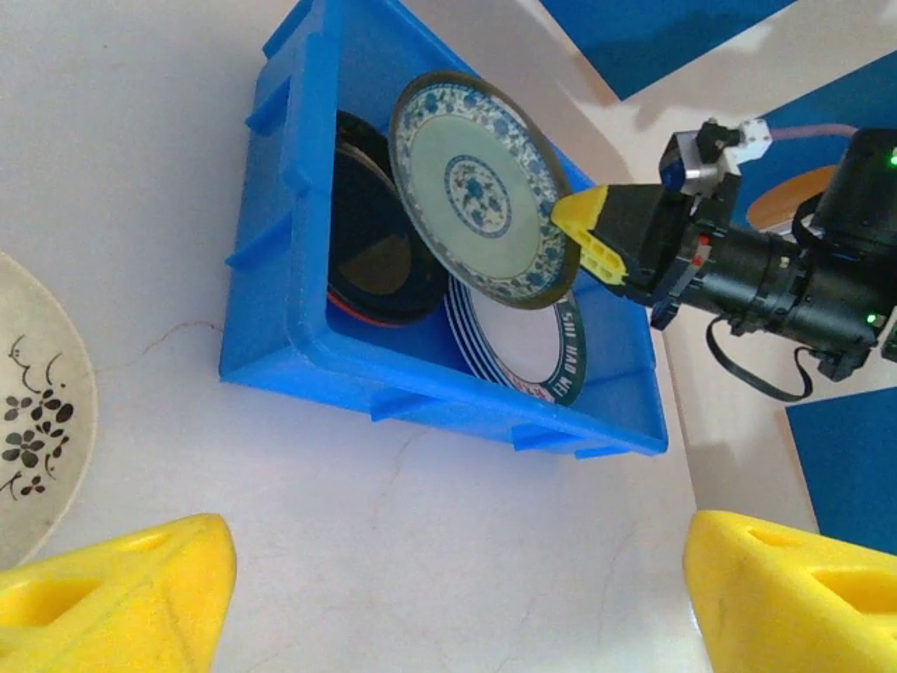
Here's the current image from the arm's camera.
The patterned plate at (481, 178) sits 13.5 in from the camera.
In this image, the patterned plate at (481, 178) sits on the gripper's right.
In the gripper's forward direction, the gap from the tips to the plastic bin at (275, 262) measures 6.9 in.
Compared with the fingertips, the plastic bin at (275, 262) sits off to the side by 3.3 in to the left.
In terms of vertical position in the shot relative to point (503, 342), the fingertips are further down.
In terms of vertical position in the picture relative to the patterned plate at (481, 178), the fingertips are further down.
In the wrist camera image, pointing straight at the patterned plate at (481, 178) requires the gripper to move up.
